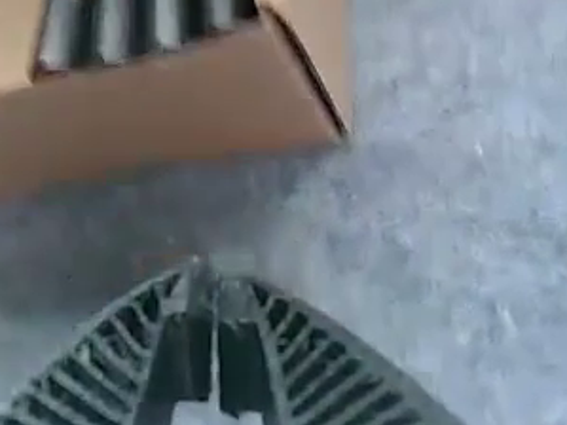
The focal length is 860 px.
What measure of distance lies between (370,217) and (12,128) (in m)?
0.10

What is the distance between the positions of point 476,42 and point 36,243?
0.465 feet

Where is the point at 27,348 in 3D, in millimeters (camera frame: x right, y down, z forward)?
(-71, 37, 248)

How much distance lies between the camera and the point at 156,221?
0.25 m

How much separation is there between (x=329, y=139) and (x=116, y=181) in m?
0.07

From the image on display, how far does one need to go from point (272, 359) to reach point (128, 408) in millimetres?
18

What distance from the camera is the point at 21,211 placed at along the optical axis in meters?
0.27

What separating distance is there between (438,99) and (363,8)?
4.2 cm

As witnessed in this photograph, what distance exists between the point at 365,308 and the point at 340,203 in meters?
0.03

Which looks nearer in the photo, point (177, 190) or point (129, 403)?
point (129, 403)

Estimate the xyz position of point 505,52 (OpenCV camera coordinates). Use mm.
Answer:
(60, -43, 231)

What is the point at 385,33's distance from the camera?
0.811ft

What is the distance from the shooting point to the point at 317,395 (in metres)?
0.10

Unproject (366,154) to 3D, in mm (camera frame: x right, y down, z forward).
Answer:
(23, -16, 233)

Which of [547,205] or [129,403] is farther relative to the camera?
[547,205]

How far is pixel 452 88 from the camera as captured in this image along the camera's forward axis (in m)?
0.23

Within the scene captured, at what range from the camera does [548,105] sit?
22.0cm

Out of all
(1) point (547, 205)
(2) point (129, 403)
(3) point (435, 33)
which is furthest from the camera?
(3) point (435, 33)

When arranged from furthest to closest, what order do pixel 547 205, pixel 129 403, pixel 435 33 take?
pixel 435 33, pixel 547 205, pixel 129 403

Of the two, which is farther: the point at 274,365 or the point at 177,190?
the point at 177,190

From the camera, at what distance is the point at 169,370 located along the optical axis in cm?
11.3

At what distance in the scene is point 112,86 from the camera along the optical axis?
20.1 cm

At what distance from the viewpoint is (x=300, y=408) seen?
0.10 metres
